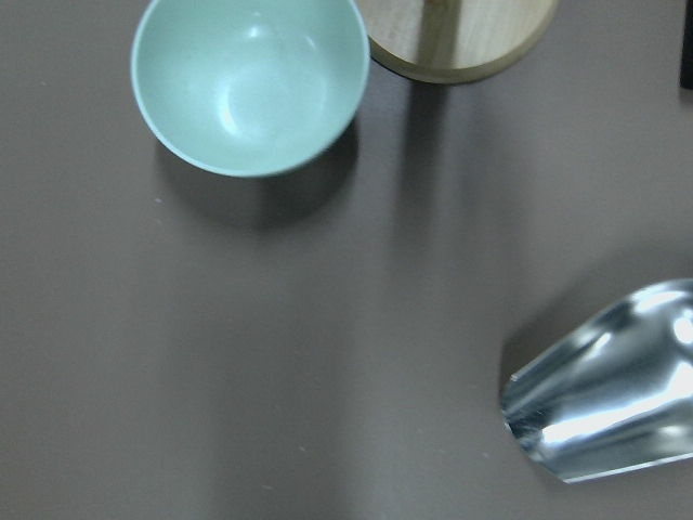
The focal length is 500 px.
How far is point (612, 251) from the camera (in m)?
0.32
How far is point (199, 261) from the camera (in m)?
0.33
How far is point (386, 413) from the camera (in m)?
0.32
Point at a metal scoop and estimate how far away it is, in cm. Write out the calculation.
Pixel: (600, 406)
Endpoints: (591, 318), (624, 471)
Span in the image = √((624 − 591)² + (471 − 318)²) = 157 px
True span ≈ 9.4 cm
Distance from the camera = focal length × true span ÷ span in the image = 500 × 9.4 ÷ 157 = 29.9 cm
